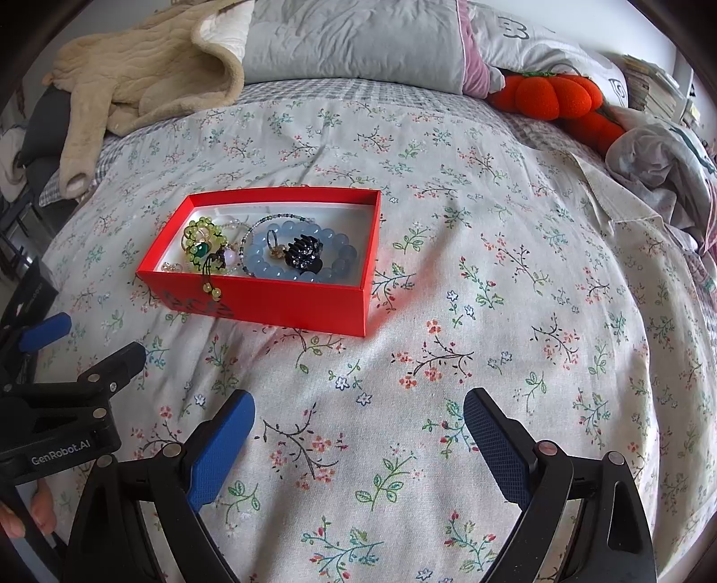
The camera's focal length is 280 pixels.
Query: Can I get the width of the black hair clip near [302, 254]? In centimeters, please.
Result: 2.3cm
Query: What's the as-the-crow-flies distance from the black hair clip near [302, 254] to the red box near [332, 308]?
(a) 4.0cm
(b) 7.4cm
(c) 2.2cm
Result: (a) 4.0cm
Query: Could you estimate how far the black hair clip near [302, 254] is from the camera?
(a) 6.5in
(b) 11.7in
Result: (a) 6.5in
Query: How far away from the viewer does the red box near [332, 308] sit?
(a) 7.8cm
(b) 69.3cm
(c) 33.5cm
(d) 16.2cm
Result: (d) 16.2cm
